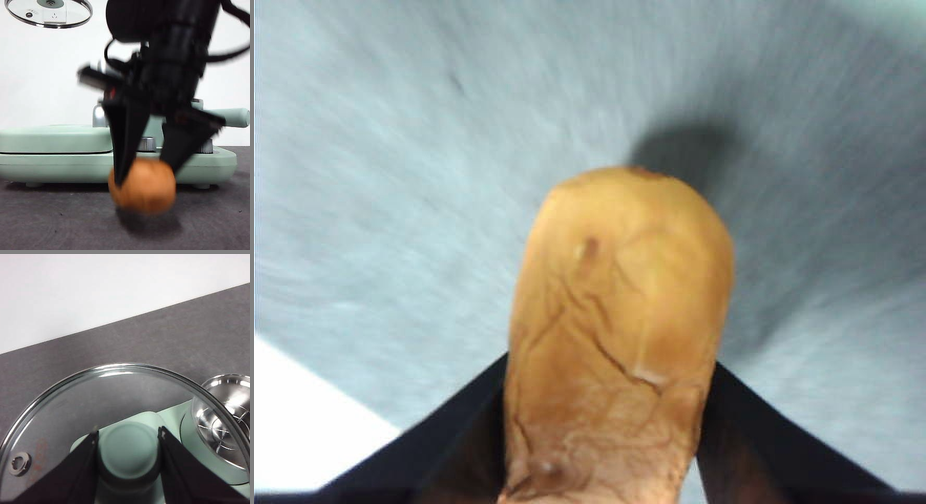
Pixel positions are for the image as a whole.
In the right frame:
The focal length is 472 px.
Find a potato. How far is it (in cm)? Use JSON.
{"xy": [616, 327], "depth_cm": 9.1}
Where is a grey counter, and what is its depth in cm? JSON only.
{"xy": [381, 158], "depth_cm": 17.0}
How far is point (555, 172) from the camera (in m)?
0.155
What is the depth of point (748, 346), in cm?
15.6
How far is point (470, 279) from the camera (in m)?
0.177
